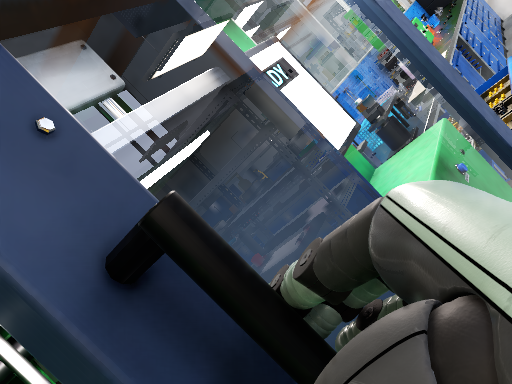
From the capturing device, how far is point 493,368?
79 mm

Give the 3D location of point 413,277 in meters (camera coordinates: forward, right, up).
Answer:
(0.115, 0.037, -0.020)

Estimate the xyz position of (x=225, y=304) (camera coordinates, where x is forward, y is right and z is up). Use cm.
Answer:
(20.3, -1.3, -4.7)

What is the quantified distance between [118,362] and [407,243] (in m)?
0.143

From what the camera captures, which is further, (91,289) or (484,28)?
(484,28)

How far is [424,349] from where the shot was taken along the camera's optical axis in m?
0.086

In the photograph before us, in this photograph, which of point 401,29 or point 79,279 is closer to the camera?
point 79,279

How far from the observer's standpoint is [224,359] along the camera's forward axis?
243mm

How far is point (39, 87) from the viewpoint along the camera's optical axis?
0.874ft

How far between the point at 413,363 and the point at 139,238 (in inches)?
5.76

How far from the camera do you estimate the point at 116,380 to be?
206 millimetres

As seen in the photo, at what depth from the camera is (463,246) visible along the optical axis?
0.099m

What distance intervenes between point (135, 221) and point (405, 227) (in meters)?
0.166

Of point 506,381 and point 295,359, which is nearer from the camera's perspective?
point 506,381

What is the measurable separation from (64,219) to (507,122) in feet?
7.182

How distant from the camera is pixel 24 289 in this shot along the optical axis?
203 mm

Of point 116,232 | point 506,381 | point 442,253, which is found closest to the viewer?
point 506,381

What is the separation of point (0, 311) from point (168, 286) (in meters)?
0.075

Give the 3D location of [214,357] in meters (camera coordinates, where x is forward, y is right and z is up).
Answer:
(0.240, -0.020, -0.081)

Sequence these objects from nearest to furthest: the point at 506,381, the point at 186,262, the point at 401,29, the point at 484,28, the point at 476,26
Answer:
the point at 506,381
the point at 186,262
the point at 401,29
the point at 476,26
the point at 484,28

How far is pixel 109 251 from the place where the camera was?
236 mm

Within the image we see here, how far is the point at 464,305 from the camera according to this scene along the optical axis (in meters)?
0.089

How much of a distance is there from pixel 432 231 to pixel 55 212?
0.179 m
